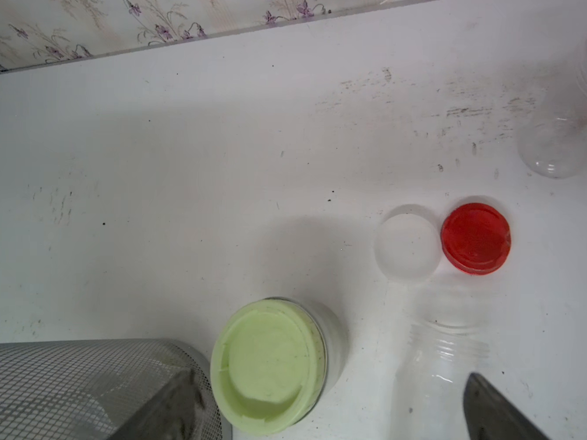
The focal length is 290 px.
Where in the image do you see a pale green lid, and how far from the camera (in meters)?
[267,366], 0.209 meters

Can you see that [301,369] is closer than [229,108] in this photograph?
Yes

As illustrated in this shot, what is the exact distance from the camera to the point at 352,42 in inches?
14.98

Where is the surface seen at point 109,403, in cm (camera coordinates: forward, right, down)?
(22.6, -12.9, 12.2)

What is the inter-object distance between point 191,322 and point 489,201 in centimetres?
34.8

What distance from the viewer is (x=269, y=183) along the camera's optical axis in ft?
1.204

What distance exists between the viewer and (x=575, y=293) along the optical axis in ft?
0.765

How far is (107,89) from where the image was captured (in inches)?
20.08

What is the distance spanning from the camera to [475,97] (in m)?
0.308

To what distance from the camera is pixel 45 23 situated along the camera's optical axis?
541 millimetres

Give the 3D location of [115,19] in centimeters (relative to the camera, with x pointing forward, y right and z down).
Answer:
(51.6, -28.4, -30.3)

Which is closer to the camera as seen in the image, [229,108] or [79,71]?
[229,108]

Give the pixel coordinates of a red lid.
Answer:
(475, 238)

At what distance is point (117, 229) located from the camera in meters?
0.428

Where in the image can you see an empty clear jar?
(435, 394)

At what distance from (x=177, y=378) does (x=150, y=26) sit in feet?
1.906

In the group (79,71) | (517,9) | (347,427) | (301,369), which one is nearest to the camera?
(301,369)

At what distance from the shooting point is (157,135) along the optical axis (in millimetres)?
449

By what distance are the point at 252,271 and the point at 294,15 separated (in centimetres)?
36.9

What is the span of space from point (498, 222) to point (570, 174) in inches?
3.16

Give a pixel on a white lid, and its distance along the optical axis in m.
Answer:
(406, 242), 0.286 m
